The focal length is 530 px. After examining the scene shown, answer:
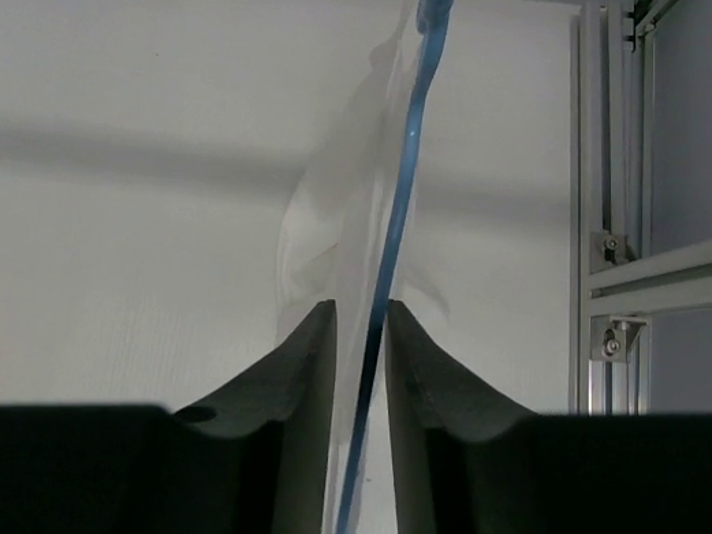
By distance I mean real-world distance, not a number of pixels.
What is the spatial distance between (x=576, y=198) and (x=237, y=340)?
36.9 cm

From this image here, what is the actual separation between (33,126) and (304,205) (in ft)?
0.98

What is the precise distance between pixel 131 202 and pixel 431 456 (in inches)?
21.81

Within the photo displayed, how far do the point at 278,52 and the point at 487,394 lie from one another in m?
0.56

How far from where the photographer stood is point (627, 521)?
0.098 ft

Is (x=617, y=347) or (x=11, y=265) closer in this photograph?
(x=617, y=347)

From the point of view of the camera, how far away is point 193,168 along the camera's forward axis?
0.55 m

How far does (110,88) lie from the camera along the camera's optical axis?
0.56m

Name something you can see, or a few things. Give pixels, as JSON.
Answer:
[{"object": "blue wire hanger", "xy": [391, 256]}]

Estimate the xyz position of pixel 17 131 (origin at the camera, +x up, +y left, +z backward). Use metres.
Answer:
(0.142, 0.356, -0.555)

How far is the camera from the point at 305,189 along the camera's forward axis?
0.55 metres

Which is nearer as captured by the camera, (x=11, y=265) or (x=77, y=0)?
(x=11, y=265)

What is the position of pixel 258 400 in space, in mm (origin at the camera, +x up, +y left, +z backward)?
(-20, 14, -80)

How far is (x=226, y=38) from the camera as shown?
22.54 inches

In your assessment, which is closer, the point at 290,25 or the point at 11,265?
the point at 11,265

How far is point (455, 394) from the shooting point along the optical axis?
8.2 centimetres

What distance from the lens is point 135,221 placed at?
540mm

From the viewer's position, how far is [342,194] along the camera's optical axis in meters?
0.55
